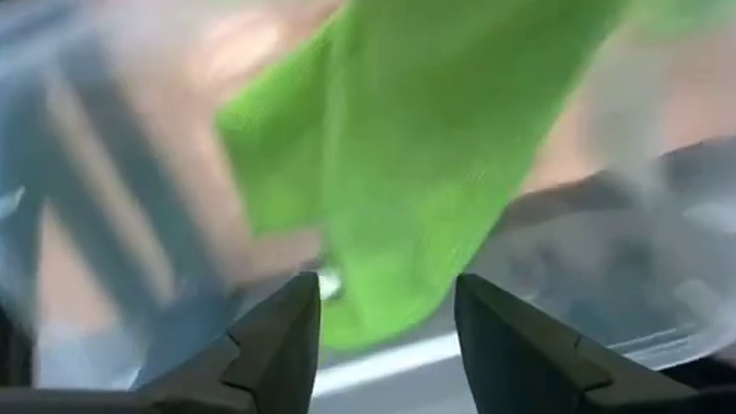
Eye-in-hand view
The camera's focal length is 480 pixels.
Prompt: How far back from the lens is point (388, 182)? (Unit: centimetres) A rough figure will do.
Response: about 23 cm

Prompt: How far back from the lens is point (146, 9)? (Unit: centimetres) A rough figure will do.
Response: about 27 cm

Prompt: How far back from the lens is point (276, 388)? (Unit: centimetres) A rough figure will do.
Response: about 6 cm

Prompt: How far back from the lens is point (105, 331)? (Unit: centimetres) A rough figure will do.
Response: about 33 cm

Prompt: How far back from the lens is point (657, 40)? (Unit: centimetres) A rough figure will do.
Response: about 28 cm

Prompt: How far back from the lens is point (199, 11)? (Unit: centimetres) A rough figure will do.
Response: about 27 cm

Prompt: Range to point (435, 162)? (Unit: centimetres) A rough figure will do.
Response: about 23 cm

